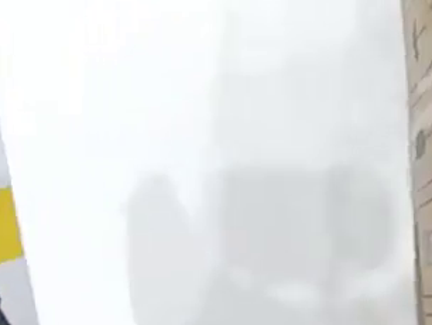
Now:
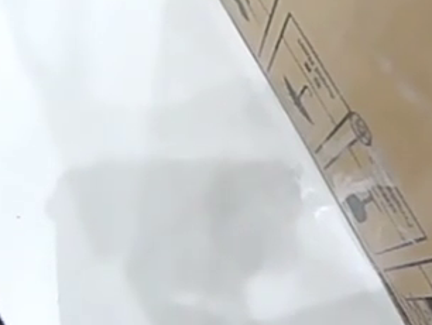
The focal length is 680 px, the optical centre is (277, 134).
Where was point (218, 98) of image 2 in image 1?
out of view
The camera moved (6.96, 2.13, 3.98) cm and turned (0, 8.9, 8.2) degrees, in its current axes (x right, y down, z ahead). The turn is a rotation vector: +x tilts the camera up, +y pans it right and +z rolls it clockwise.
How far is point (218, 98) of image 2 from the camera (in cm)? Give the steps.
Same point in image 1: out of view, so can't triangulate
Depth by eye: about 22.9 cm
